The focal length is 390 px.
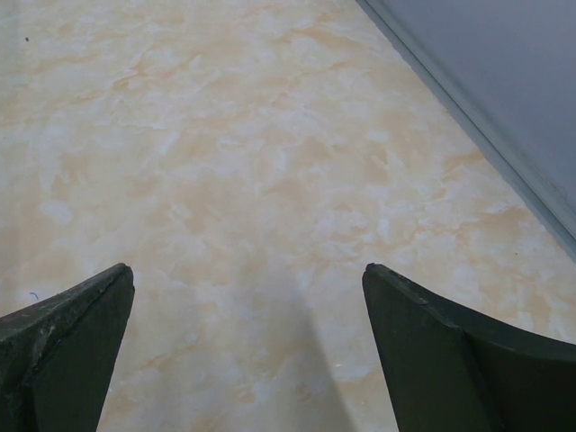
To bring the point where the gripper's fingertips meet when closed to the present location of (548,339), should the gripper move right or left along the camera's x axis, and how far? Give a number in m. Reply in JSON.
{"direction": "right", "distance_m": 0.069}

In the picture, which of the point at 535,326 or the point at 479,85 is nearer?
the point at 535,326

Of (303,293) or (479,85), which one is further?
(479,85)

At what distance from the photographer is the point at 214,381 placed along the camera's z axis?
19.1 cm

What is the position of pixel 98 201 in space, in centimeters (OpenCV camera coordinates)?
(-12.4, -1.0, 24.5)

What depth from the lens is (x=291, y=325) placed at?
21.0 cm

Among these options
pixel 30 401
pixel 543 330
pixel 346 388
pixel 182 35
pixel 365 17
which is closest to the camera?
pixel 30 401

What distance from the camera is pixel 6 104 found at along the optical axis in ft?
0.947

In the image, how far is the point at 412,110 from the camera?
0.311 m

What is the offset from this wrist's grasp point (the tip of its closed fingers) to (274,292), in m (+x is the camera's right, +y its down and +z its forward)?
(0.006, 0.021, 0.071)

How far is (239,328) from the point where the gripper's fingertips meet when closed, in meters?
0.072

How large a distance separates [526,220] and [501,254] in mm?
35

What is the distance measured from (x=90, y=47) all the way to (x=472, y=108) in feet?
1.083

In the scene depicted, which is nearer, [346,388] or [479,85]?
[346,388]

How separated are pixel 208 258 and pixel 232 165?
0.241ft

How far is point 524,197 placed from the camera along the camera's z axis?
0.270 meters

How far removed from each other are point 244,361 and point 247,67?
24.0cm

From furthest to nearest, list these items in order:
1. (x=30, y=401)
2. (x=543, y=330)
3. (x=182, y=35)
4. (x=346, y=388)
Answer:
(x=182, y=35)
(x=543, y=330)
(x=346, y=388)
(x=30, y=401)

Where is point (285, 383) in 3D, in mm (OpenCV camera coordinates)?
(-1, 84, 193)

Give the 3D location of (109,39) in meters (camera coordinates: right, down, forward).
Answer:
(-0.163, -0.161, 0.342)

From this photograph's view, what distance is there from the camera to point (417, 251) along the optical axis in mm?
241

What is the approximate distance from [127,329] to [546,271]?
24.3 centimetres

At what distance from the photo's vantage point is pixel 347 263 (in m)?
0.233

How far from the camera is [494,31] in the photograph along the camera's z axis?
0.338m

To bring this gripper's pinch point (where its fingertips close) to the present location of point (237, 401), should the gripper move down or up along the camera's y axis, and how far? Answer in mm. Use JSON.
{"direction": "down", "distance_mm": 69}

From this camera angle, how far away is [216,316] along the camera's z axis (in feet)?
0.688

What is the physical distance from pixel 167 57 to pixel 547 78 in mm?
304
